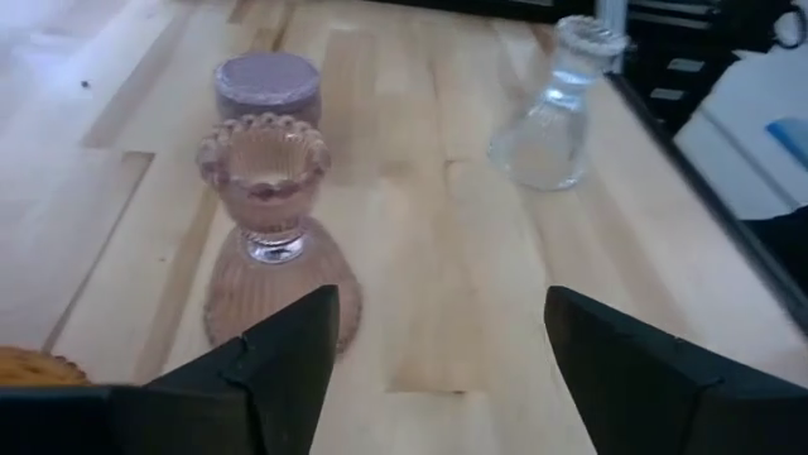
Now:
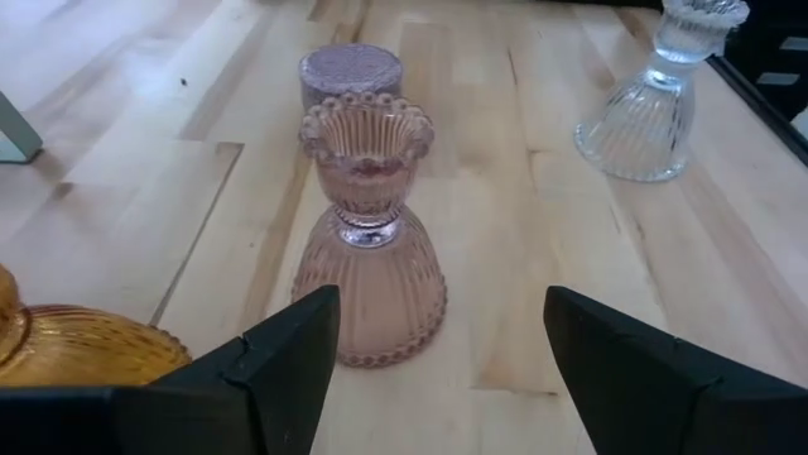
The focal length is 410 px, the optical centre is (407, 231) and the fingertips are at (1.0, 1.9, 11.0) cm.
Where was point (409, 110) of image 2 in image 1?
[309, 133]
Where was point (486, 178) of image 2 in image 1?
[404, 188]
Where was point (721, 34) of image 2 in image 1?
[604, 60]
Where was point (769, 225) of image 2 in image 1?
[651, 229]
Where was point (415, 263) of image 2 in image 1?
[325, 275]
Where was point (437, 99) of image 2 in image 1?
[360, 107]
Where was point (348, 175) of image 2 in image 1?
[246, 199]
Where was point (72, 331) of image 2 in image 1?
out of view
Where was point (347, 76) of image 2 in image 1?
[264, 87]
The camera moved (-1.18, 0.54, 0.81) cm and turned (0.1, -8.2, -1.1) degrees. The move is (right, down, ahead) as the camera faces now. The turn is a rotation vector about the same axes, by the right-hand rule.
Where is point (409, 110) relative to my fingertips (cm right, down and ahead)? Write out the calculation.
Same point in image 1: (309, 133)
Lens distortion: small
Corrected for the turn = (309, 133) rotated by (-0.1, 8.2, 1.1) degrees = (371, 135)
Disparity in x = 371 - 409 = -38 px
Pixels from centre = 371 - 407 = -36 px
Depth = (focal length · move right - pixels from centre · move ahead) / disparity = (410 · (-1.18) - (-36) · 0.81) / (-38) = (-483.8 - (-29.16)) / (-38) = -454.64 / (-38) = 12.0 cm
Right of the camera = (x - centre x) · depth / focal length = (409 - 407) · 12.0 / 410 = 0.1 cm
Down from the camera = (y - centre y) · depth / focal length = (110 - 231) · 12.0 / 410 = -3.5 cm
From the fingertips = (right, down, depth) - fingertips = (0.1, -3.5, 12.0) - (1.0, 1.9, 11.0) = (-0.9, -5.4, 1.0) cm
Between the fingers? no
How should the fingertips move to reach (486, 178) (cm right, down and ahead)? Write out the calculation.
Same point in image 1: (404, 188)
Lens distortion: small
Corrected for the turn = (404, 188) rotated by (-0.1, 8.2, 1.1) degrees = (464, 189)
Disparity in x = 464 - 486 = -22 px
Pixels from centre = 464 - 407 = 57 px
Depth = (focal length · move right - pixels from centre · move ahead) / disparity = (410 · (-1.18) - 57 · 0.81) / (-22) = (-483.8 - 46.17) / (-22) = -529.97 / (-22) = 24.1 cm
Right of the camera = (x - centre x) · depth / focal length = (486 - 407) · 24.1 / 410 = 4.6 cm
Down from the camera = (y - centre y) · depth / focal length = (178 - 231) · 24.1 / 410 = -3.1 cm
From the fingertips = (right, down, depth) - fingertips = (4.6, -3.1, 24.1) - (1.0, 1.9, 11.0) = (3.6, -5.0, 13.1) cm
Between the fingers? no
